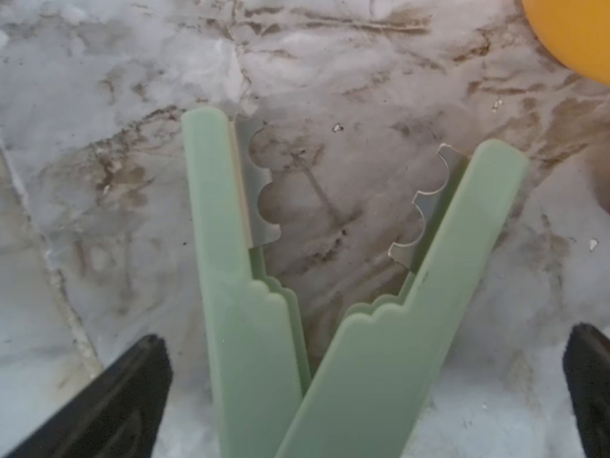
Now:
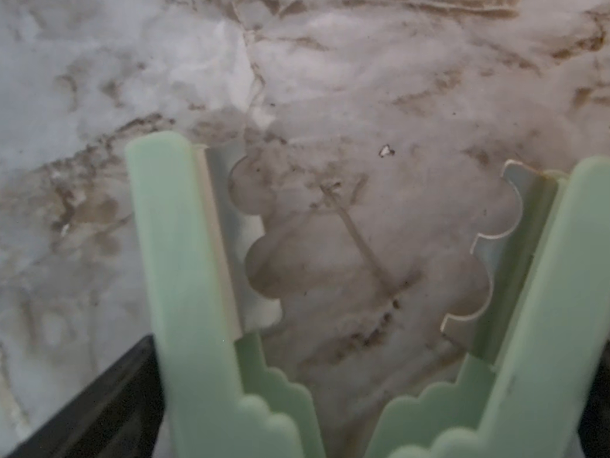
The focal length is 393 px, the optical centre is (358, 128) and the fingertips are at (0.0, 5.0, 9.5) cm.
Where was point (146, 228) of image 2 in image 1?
[193, 176]
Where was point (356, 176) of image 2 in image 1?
[316, 145]
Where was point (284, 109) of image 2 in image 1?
[265, 100]
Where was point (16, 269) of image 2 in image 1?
[71, 218]
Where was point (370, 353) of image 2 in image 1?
[326, 266]
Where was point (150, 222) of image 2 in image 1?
[196, 171]
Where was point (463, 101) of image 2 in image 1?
[391, 92]
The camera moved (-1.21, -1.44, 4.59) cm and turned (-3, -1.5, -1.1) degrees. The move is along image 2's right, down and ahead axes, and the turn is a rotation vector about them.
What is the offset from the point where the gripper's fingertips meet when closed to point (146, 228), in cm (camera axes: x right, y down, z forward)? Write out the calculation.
In image 1: (193, 176)
Lens distortion: small
Without the rotation = (193, 176) rotated by (3, 1.5, 1.1) degrees = (205, 152)
Shift in y = 152 - 228 = -76 px
Pixels from centre = 152 - 128 = 24 px
Depth = (focal length * move down - pixels from centre * move ahead) / shift = (393 * (-1.44) - 24 * 4.59) / (-76) = (-565.92 - 110.16) / (-76) = -676.08 / (-76) = 8.9 cm
Right of the camera: about -4.8 cm
Down from the camera: about 2.1 cm
From the fingertips = (right, down, depth) - fingertips = (-4.8, 2.1, 8.9) - (0.0, 5.0, 9.5) = (-4.8, -2.9, -0.6) cm
Is that point where the fingertips would close? no
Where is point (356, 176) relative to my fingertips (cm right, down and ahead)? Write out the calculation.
In image 1: (316, 145)
Lens distortion: small
Without the rotation = (316, 145) rotated by (3, 1.5, 1.1) degrees = (326, 124)
Shift in y = 124 - 176 = -52 px
Pixels from centre = 124 - 128 = -4 px
Depth = (focal length * move down - pixels from centre * move ahead) / shift = (393 * (-1.44) - (-4) * 4.59) / (-52) = (-565.92 - (-18.36)) / (-52) = -547.56 / (-52) = 10.5 cm
Right of the camera = (x - centre x) * depth / focal length = (356 - 358) * 10.5 / 393 = -0.1 cm
Down from the camera = (y - centre y) * depth / focal length = (176 - 128) * 10.5 / 393 = 1.3 cm
From the fingertips = (right, down, depth) - fingertips = (-0.1, 1.3, 10.5) - (0.0, 5.0, 9.5) = (-0.1, -3.7, 1.0) cm
Is that point where the fingertips would close? no
